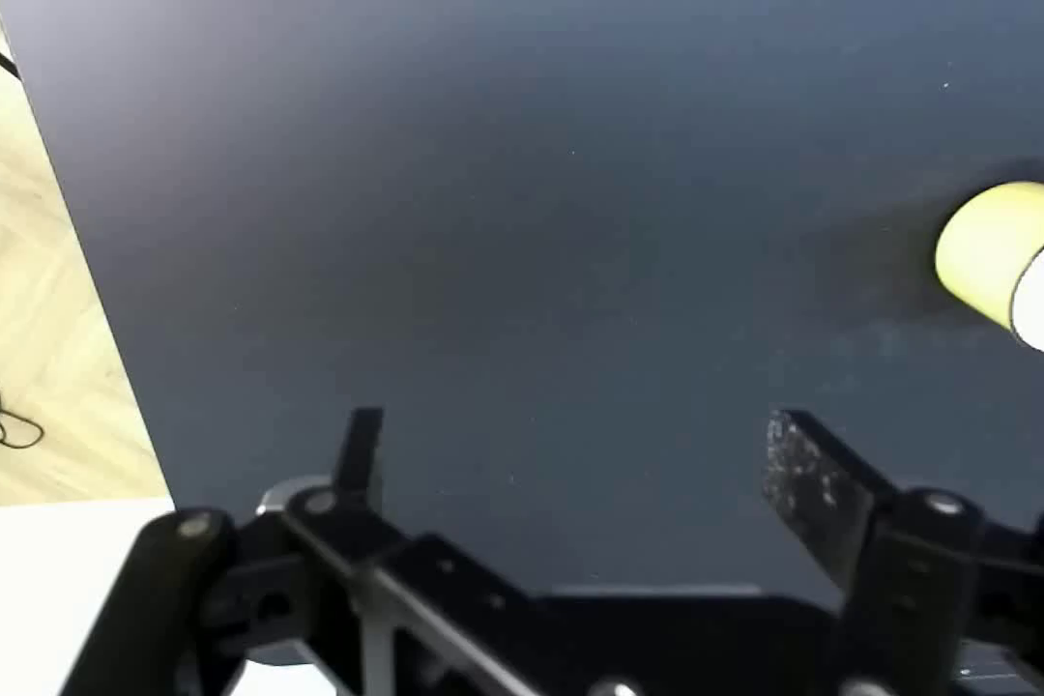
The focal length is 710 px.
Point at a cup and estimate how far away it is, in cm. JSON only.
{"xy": [989, 247], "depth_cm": 45.9}
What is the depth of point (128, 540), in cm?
161.2
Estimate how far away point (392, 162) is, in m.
0.48
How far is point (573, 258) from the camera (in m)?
0.51
